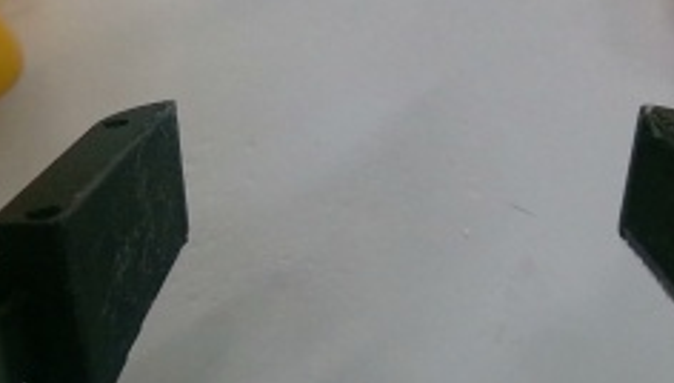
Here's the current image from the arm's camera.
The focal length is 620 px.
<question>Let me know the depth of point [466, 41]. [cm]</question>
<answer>19.7cm.</answer>
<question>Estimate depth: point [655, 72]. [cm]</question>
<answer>20.5cm.</answer>
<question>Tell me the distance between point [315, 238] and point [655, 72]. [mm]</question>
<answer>134mm.</answer>
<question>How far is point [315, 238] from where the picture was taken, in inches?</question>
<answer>6.4in.</answer>
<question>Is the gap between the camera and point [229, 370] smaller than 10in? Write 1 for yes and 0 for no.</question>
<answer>1</answer>
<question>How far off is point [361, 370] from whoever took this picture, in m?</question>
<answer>0.151m.</answer>
